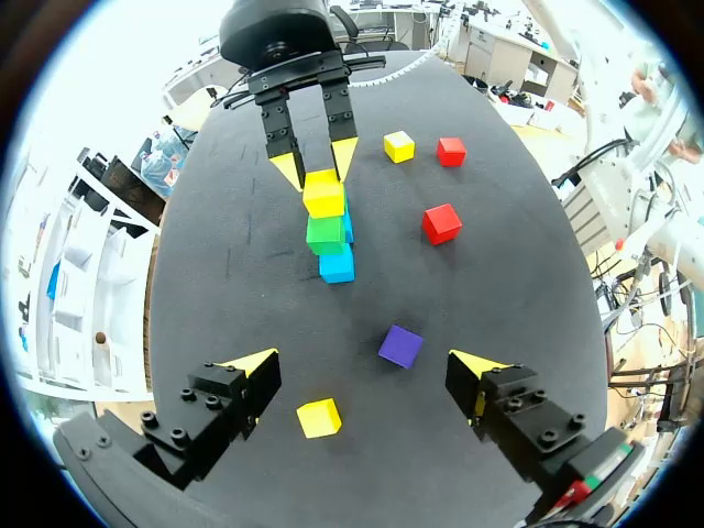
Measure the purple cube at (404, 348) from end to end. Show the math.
Physical size ≈ 3.2 cm
Endpoints: (384, 338), (417, 355)
Apparent size = sqrt((417 - 384)^2 + (355 - 338)^2) = 37 px
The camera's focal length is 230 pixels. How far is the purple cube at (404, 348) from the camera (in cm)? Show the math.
Distance from the camera = focal length * physical size / apparent size = 230 * 3.2 / 37 = 19.9 cm
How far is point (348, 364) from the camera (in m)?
0.216
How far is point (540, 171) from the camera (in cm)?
27.6
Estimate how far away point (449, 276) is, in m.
0.236
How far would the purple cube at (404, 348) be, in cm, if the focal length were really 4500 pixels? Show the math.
Distance from the camera = focal length * physical size / apparent size = 4500 * 3.2 / 37 = 389.2 cm
